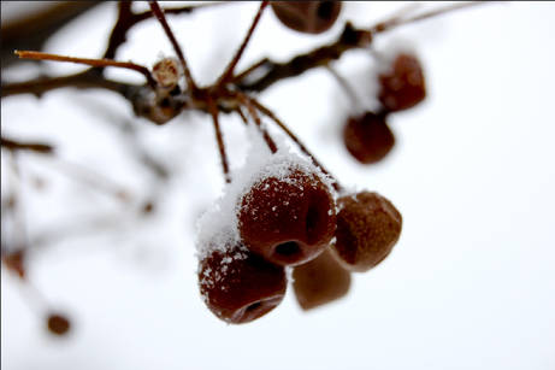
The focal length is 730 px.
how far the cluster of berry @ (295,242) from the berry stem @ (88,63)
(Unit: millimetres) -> 29 millimeters
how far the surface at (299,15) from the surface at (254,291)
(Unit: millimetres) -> 39 millimeters
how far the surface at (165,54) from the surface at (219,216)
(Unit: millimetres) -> 20 millimeters
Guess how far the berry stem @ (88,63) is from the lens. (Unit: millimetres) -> 76 millimeters
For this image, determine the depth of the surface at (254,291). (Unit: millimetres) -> 79 millimeters
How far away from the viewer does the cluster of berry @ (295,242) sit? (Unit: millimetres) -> 77 millimeters
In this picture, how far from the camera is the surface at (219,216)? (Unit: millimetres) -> 83 millimeters
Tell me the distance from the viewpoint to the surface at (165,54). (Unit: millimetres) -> 84 millimeters
